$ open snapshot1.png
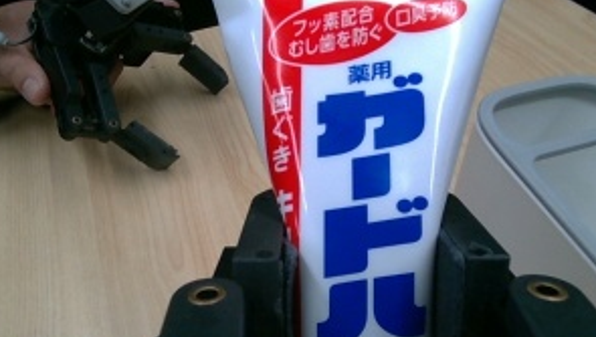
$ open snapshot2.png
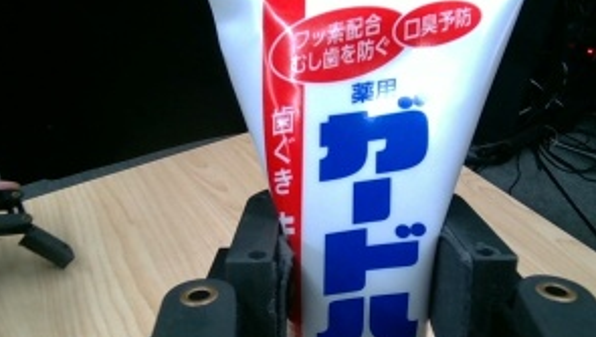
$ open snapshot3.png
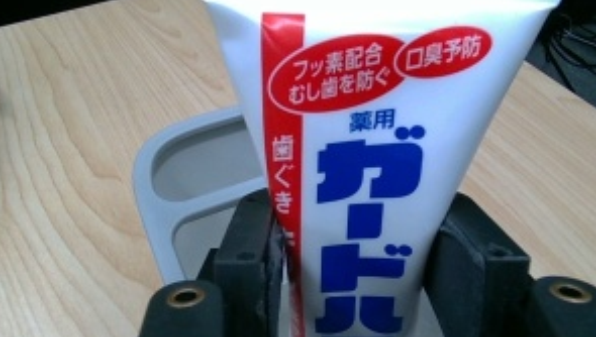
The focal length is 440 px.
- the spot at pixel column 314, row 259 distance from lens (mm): 82
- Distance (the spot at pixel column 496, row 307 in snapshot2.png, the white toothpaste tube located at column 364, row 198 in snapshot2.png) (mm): 29
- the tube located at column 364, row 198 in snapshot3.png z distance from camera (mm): 76
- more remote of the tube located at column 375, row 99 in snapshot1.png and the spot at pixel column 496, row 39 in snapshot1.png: spot at pixel column 496, row 39 in snapshot1.png
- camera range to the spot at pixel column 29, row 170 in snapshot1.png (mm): 330
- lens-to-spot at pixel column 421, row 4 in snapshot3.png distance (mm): 62
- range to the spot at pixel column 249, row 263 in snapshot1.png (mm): 71
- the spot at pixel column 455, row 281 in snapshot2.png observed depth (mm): 75
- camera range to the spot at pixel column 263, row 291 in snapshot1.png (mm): 72
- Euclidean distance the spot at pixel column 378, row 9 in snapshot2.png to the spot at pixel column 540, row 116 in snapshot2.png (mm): 1819
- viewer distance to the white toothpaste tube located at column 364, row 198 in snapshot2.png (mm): 78
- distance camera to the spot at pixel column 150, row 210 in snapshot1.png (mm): 298
